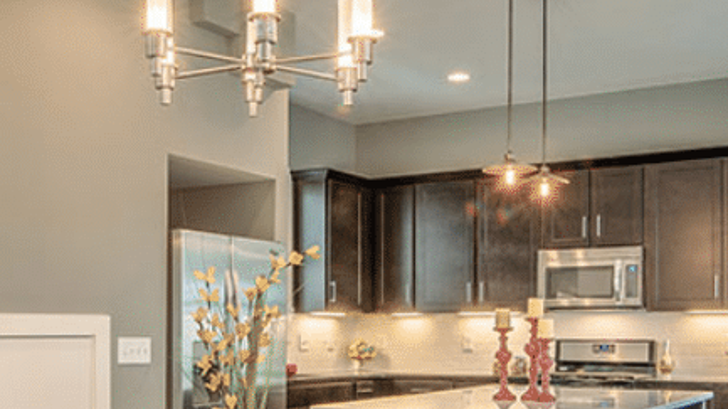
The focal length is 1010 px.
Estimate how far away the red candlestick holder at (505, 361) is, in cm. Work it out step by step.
Endpoints: (505, 315), (504, 408)
True span ≈ 44.3 cm
Apparent span = √((505 − 504)² + (408 − 315)²) = 93 px
Distance from the camera = focal length × true span / apparent span = 1010 × 44.3 / 93 = 481.1 cm
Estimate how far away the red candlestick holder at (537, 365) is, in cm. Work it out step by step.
Endpoints: (540, 317), (537, 402)
True span ≈ 38.7 cm
Apparent span = √((540 − 537)² + (402 − 317)²) = 85 px
Distance from the camera = focal length × true span / apparent span = 1010 × 38.7 / 85 = 459.8 cm
